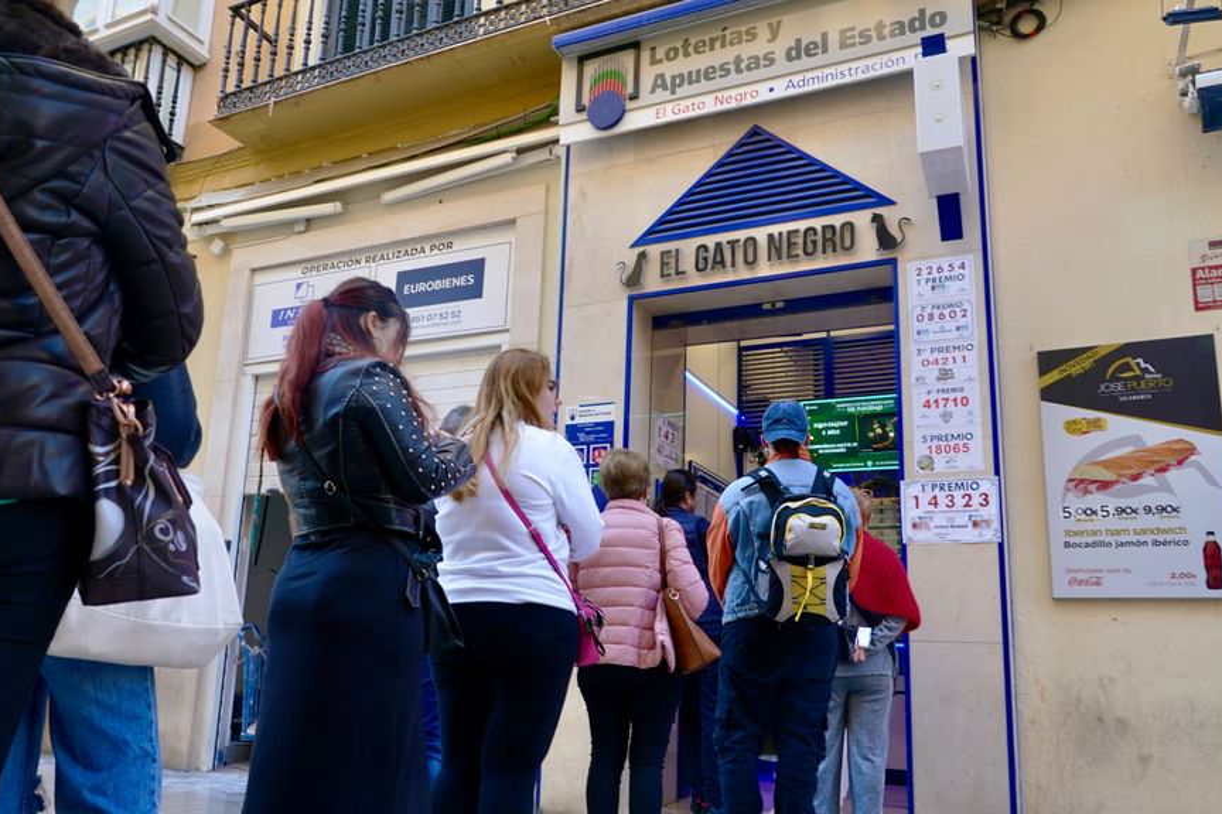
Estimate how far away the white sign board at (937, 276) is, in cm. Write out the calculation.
Edge pixels: (906, 279), (975, 279)
Actual span ≈ 39.1 cm
Apparent span = 975 - 906 = 69 px
Focal length ≈ 1090 px
Depth = focal length · actual span / apparent span = 1090 · 39.1 / 69 = 617.7 cm
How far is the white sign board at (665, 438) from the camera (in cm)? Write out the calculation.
Edge pixels: (667, 414), (666, 469)
Actual span ≈ 37.8 cm
Apparent span = √((667 - 666)² + (469 - 414)²) = 55 px
Depth = focal length · actual span / apparent span = 1090 · 37.8 / 55 = 749.1 cm
